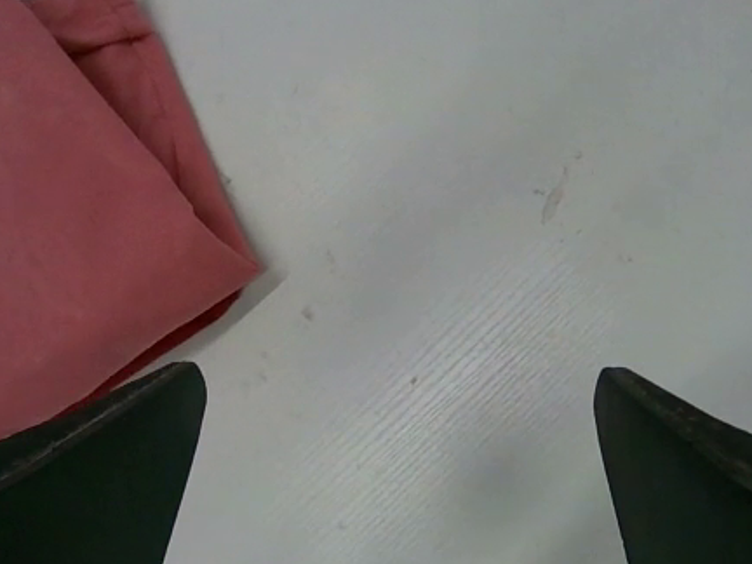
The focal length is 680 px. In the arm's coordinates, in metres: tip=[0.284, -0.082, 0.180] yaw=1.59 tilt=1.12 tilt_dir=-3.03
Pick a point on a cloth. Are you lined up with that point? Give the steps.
Cloth: pixel (56, 232)
Spot straight below the gripper: (485, 421)
Error right in the image ≈ -0.183 m
Error up in the image ≈ 0.082 m
Image right, in the arm's axes = (cos(yaw), sin(yaw)) = (cos(1.59), sin(1.59)) = (-0.019, 1.000)
Image up, in the arm's axes = (-sin(yaw), cos(yaw)) = (-1.000, -0.019)
Move = error right × image right + error up × image up = -0.183 × (-0.019, 1.000) + 0.082 × (-1.000, -0.019) = (-0.079, -0.185) m
Target = tip + move = (0.284, -0.082) + (-0.079, -0.185) = (0.205, -0.267) m
Length of the move = √((-0.079)² + (-0.185)²) = 0.201 m
Lined up (within 0.02 m)? 0.201 ≥ 0.02, so no
